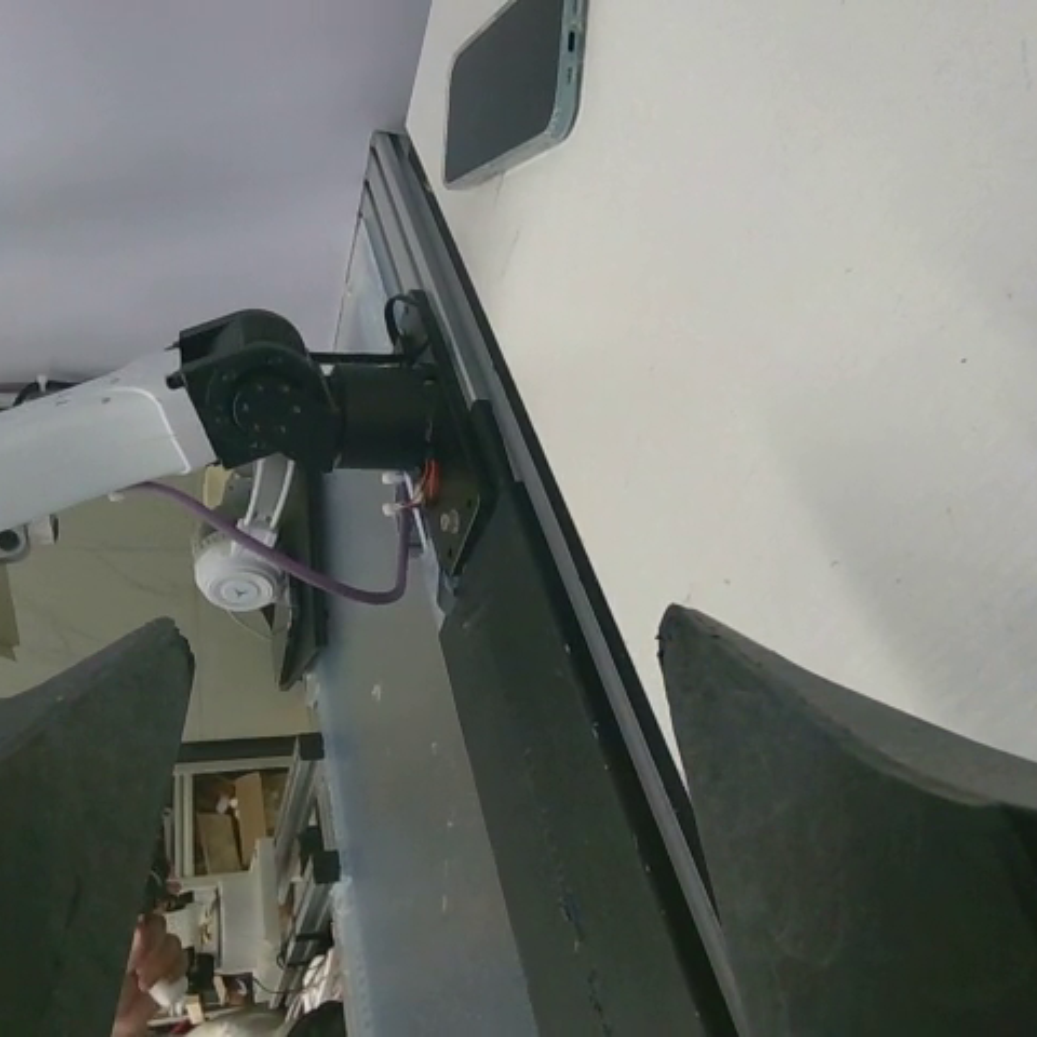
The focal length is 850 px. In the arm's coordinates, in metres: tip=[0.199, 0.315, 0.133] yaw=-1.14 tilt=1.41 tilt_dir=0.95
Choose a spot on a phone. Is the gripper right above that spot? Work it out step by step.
Phone: at (513, 76)
Going straight down, the gripper lands at: (952, 631)
Gap right in the picture ≈ -0.190 m
Gap up in the picture ≈ 0.268 m
Picture right, in the arm's axes = (cos(yaw), sin(yaw)) = (cos(-1.14), sin(-1.14)) = (0.418, -0.909)
Picture up, in the arm's axes = (-sin(yaw), cos(yaw)) = (0.909, 0.418)
Move = gap right × picture right + gap up × picture up = -0.190 × (0.418, -0.909) + 0.268 × (0.909, 0.418) = (0.164, 0.285) m
New position = tip + move = (0.199, 0.315) + (0.164, 0.285) = (0.363, 0.600) m
Distance to move = √(0.164² + 0.285²) = 0.329 m
Lined up (within 0.02 m)? 0.329 ≥ 0.02, so no
